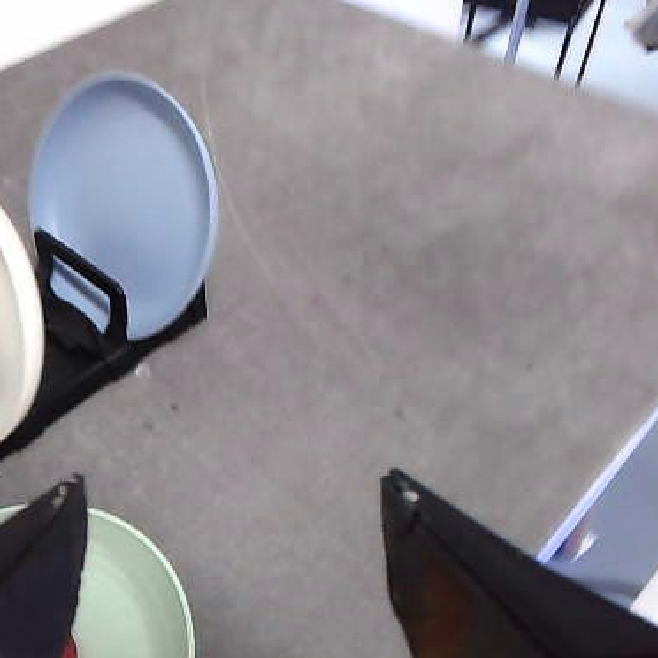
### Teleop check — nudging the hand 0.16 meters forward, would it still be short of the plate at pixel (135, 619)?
yes

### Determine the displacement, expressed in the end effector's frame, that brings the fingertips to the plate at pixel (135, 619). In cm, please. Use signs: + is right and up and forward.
(-6.1, -25.8, 28.0)

